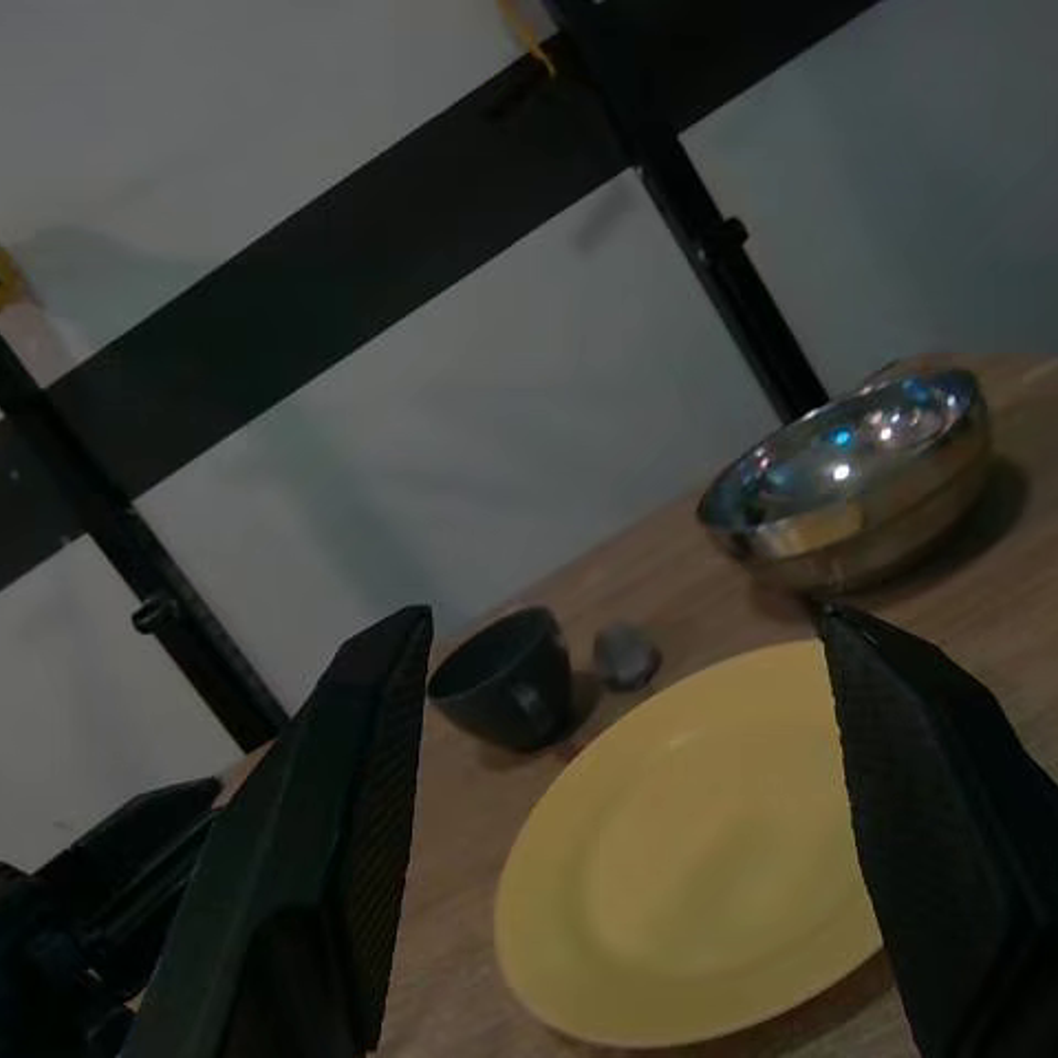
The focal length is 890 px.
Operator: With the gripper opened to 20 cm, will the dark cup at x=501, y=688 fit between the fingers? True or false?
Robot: True.
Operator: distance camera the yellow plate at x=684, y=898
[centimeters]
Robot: 34.3 cm.
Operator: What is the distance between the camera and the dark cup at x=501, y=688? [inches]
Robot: 20.2 in.
